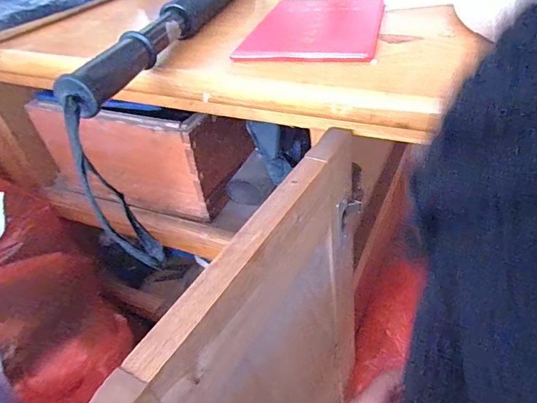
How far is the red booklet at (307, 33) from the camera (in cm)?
40.5
